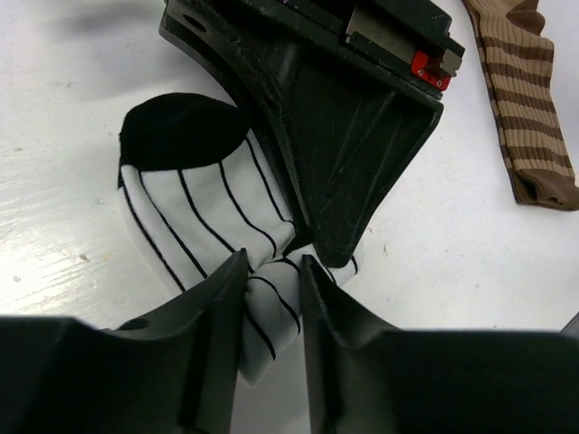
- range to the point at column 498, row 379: 3 centimeters
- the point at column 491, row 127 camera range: 27 centimeters
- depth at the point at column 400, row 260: 20 centimeters
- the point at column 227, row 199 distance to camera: 16 centimeters
